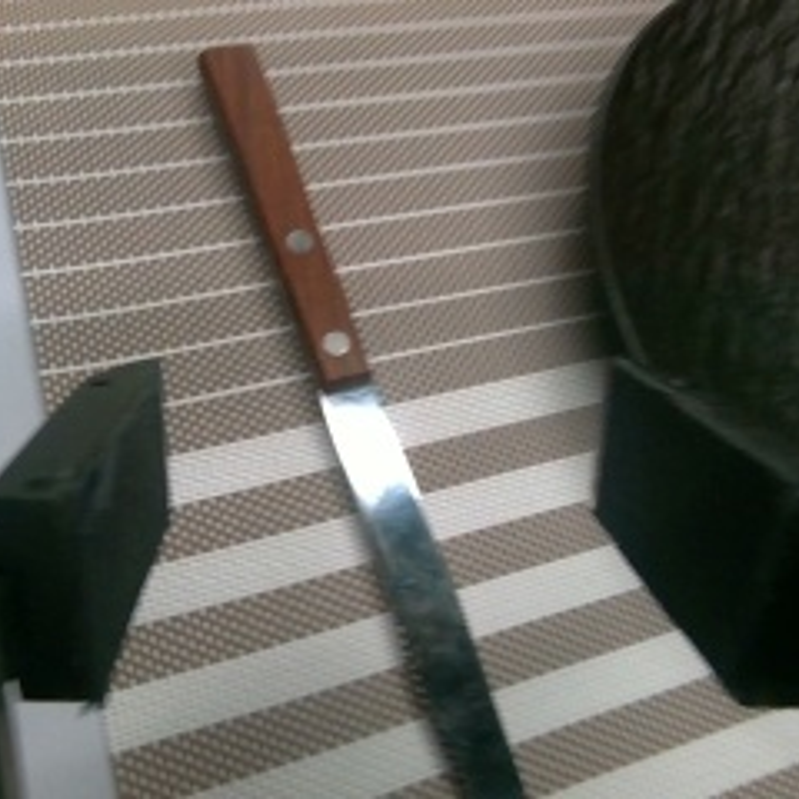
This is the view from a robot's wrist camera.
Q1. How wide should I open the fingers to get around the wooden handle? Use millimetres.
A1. 13 millimetres

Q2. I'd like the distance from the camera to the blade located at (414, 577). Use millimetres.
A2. 159 millimetres

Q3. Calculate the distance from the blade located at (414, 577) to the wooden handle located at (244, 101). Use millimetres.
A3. 125 millimetres

